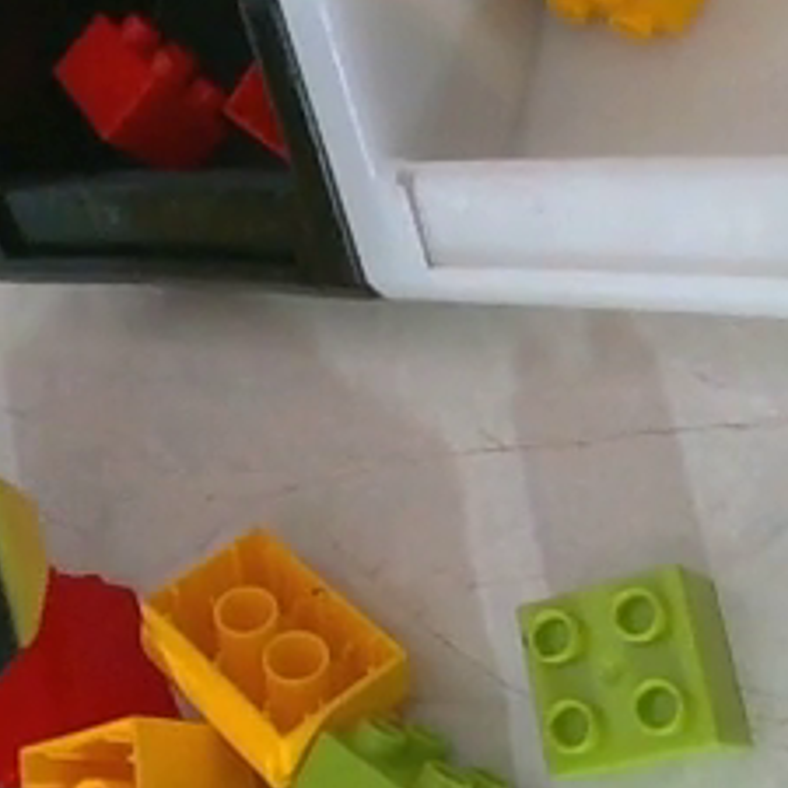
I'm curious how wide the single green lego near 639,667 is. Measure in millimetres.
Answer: 35 millimetres
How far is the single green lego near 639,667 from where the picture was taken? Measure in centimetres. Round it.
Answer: 24 centimetres
